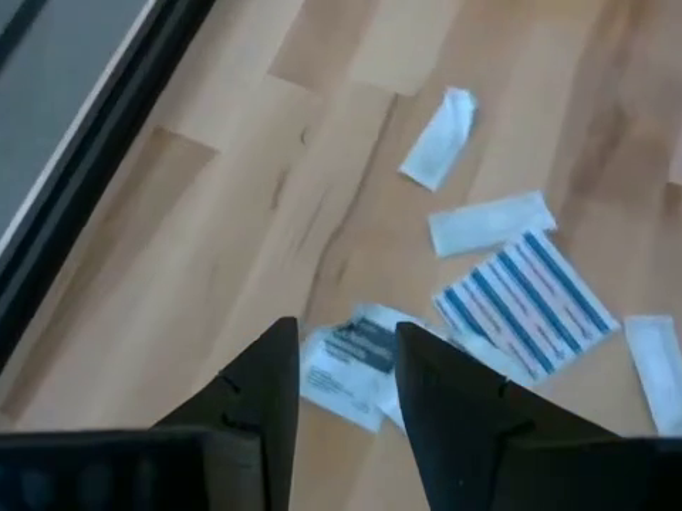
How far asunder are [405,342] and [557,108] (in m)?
0.211

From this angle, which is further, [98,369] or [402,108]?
[402,108]

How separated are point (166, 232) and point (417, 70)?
0.165 meters

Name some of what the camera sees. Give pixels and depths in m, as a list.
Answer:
- grey-printed packet (347, 361): 0.217 m

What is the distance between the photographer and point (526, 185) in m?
0.243

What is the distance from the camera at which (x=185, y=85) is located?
264 millimetres

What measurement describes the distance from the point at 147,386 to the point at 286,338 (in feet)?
0.518

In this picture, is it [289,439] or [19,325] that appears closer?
[289,439]

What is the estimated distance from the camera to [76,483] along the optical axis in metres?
0.035

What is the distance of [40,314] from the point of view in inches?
9.02

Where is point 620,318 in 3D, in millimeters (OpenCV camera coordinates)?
(130, 30, 223)

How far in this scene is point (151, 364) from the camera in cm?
22.2

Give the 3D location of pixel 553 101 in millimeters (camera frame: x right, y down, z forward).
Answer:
(114, -83, 255)

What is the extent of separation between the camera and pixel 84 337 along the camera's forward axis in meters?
0.226

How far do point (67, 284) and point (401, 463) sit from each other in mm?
191

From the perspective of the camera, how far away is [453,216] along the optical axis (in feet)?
0.780

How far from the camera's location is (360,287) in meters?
0.230

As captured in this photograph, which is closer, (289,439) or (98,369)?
(289,439)
